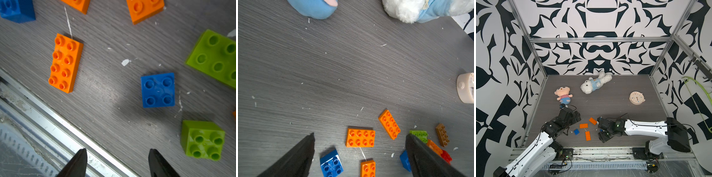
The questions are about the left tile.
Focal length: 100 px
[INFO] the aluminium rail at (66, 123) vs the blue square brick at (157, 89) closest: the blue square brick
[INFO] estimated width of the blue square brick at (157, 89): 3.1 cm
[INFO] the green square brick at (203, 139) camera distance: 10.0 cm
